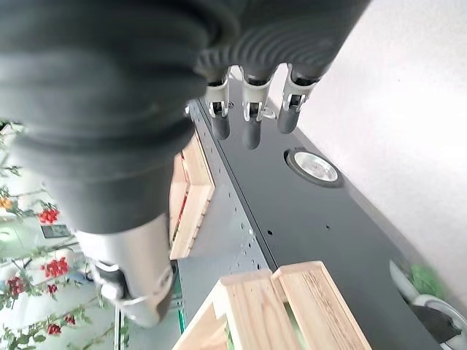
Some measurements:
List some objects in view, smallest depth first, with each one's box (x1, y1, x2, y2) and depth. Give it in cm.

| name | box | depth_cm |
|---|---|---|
| wooden crate | [172, 262, 371, 350] | 20.5 |
| green leafy vegetable | [411, 265, 444, 299] | 51.9 |
| wooden crate | [170, 133, 215, 260] | 58.9 |
| round silver metal disc | [294, 152, 339, 182] | 74.7 |

